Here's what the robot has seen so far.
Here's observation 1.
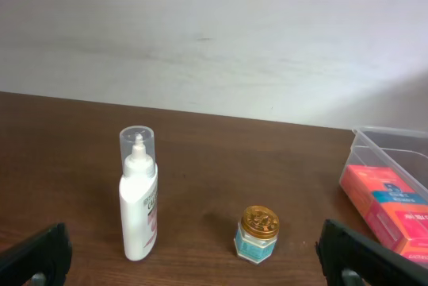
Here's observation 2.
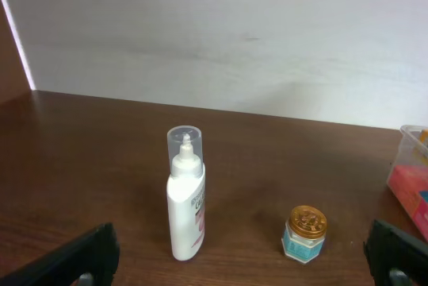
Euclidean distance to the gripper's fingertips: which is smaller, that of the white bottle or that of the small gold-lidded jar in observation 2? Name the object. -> white bottle
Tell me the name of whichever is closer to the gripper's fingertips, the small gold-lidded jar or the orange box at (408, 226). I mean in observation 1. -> small gold-lidded jar
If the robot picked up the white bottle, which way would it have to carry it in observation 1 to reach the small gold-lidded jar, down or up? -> down
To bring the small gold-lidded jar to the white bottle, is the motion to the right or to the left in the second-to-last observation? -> left
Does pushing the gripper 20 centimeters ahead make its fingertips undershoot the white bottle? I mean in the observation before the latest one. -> no
